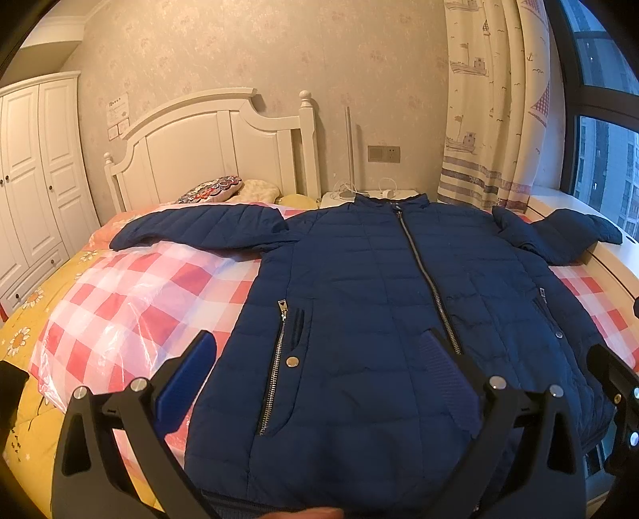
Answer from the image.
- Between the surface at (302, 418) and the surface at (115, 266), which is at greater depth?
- It would be the surface at (115, 266).
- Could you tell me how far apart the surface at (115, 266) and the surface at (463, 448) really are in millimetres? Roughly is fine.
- The distance is about 601 mm.
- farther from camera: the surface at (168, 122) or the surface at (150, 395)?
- the surface at (168, 122)
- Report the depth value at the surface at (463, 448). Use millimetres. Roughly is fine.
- 133 mm from the camera.
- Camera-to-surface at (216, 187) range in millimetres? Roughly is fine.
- It's 1025 mm away.
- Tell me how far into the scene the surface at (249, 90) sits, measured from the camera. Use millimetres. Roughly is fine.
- It's 1003 mm away.
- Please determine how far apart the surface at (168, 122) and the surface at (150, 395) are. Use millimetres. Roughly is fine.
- My estimate is 1605 mm.
